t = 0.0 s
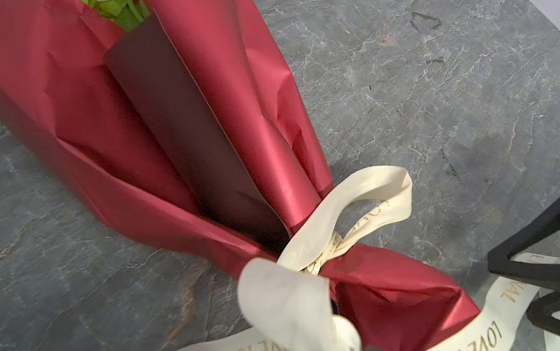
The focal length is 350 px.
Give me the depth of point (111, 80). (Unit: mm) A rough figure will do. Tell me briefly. Point (111, 80) sits 226 millimetres from the camera.
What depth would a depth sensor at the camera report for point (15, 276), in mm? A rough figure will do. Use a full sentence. The distance from the camera to point (15, 276) comes out to 240 millimetres.
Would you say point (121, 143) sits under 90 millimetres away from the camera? No
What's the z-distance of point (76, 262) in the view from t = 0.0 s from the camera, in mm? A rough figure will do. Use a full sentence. The z-distance from the camera to point (76, 262) in the view from t = 0.0 s is 246 millimetres.
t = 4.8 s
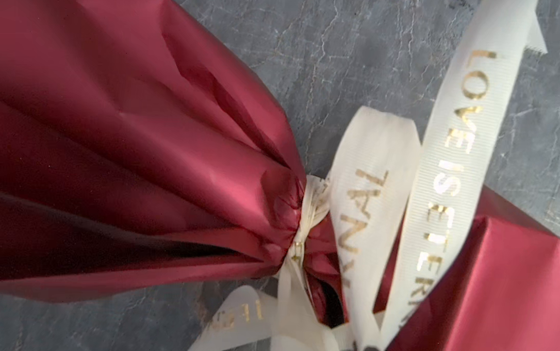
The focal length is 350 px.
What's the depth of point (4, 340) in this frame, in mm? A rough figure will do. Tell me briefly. Point (4, 340) lies at roughly 241 millimetres from the camera.
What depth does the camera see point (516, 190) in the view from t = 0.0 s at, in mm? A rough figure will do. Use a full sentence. The image puts point (516, 190) in the view from t = 0.0 s at a depth of 309 millimetres.
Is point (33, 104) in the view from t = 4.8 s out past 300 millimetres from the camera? No
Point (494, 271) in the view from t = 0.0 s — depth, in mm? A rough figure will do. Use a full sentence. Measured from the camera, point (494, 271) in the view from t = 0.0 s is 205 millimetres away.
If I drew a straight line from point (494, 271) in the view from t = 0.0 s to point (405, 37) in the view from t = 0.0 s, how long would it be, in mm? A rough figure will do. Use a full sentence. The segment joining point (494, 271) in the view from t = 0.0 s and point (405, 37) in the view from t = 0.0 s has a length of 284 millimetres.
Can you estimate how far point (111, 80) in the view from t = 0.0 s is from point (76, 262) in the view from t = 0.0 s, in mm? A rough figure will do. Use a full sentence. A string stretched from point (76, 262) in the view from t = 0.0 s to point (111, 80) in the view from t = 0.0 s would measure 106 millimetres.
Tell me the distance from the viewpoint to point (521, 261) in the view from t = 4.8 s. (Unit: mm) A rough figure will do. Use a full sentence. The range from the camera to point (521, 261) in the view from t = 4.8 s is 118 millimetres.
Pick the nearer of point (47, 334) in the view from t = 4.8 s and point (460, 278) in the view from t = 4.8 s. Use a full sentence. Of point (47, 334) in the view from t = 4.8 s and point (460, 278) in the view from t = 4.8 s, the shallower in depth is point (460, 278) in the view from t = 4.8 s.
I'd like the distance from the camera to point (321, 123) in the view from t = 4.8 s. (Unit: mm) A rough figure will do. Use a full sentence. From where the picture was taken, point (321, 123) in the view from t = 4.8 s is about 220 millimetres away.
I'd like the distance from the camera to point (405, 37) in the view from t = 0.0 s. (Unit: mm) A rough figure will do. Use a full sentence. The depth of point (405, 37) in the view from t = 0.0 s is 393 millimetres.
